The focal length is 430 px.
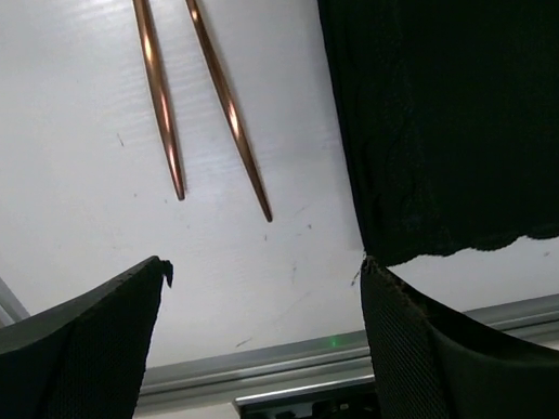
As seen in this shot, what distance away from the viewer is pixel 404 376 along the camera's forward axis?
96 mm

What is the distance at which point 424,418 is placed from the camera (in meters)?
0.084

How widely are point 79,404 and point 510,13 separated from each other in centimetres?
25.3

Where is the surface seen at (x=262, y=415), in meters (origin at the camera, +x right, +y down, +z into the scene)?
(-0.016, 0.198, 0.404)

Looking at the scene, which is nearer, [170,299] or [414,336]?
[414,336]

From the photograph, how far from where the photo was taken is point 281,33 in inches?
8.98

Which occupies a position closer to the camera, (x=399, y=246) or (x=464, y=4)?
(x=464, y=4)

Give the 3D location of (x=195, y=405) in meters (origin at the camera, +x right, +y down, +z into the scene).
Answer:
(-0.079, 0.184, 0.394)

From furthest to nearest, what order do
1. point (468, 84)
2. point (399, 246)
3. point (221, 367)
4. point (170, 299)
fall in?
point (221, 367), point (170, 299), point (399, 246), point (468, 84)

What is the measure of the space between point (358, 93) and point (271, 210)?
9.6cm

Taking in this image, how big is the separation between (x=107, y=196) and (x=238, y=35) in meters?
0.135

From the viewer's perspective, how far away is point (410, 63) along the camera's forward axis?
0.233m

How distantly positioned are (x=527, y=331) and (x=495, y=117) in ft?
0.700

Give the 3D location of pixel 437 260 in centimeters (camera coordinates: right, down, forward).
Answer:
(11.7, 3.8, 31.6)

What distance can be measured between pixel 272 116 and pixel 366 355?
236 millimetres

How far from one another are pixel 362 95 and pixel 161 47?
113 mm

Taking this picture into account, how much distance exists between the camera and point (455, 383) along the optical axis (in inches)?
2.73

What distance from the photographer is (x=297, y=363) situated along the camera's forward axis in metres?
0.376

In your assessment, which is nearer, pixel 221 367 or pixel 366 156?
pixel 366 156

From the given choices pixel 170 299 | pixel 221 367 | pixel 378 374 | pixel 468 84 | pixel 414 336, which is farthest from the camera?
pixel 221 367

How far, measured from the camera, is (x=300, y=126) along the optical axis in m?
0.256

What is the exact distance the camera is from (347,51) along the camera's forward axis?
0.744 feet

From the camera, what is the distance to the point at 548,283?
331mm
